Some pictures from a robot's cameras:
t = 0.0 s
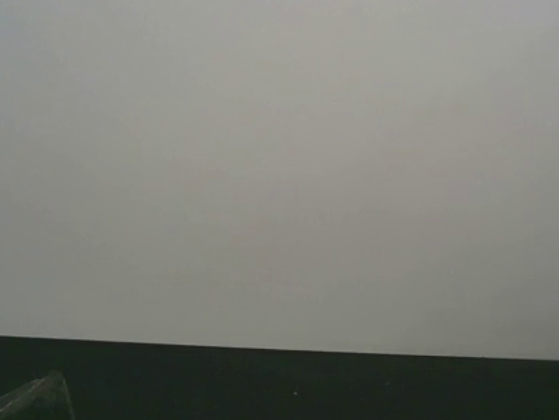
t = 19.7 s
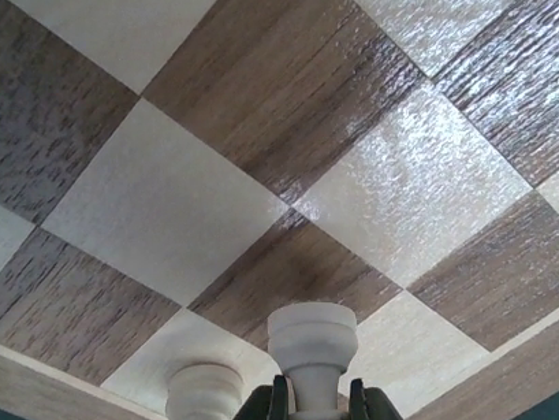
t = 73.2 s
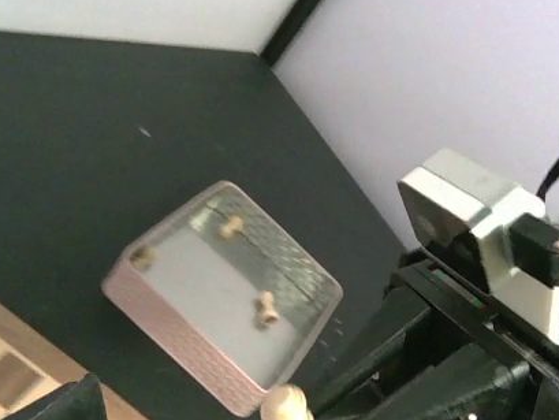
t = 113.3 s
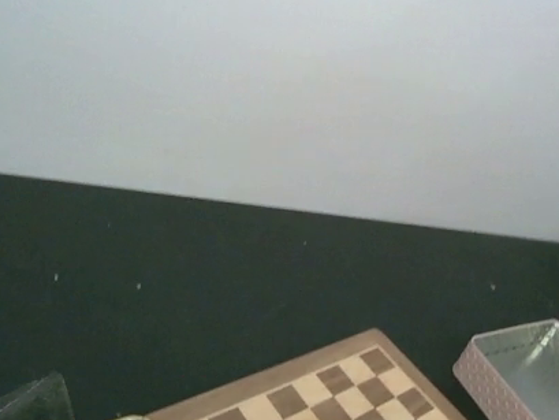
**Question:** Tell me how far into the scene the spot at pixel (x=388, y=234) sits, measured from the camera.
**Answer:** Roughly 0.838 metres

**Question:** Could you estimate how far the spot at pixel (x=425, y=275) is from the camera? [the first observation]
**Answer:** Roughly 0.760 metres

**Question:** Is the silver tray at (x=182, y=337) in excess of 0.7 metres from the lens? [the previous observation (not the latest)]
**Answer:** Nope

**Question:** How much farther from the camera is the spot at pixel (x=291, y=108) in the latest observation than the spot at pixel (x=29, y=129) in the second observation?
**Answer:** 0.683 metres

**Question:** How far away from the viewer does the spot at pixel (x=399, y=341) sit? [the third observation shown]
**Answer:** Roughly 0.211 metres

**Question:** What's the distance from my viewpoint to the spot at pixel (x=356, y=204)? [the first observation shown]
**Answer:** Roughly 0.685 metres

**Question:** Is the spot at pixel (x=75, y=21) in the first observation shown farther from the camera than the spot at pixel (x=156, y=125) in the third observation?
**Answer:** Nope

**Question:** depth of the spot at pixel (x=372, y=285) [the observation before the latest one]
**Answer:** Roughly 0.680 metres

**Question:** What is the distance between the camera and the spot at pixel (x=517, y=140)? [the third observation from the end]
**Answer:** Roughly 0.086 metres

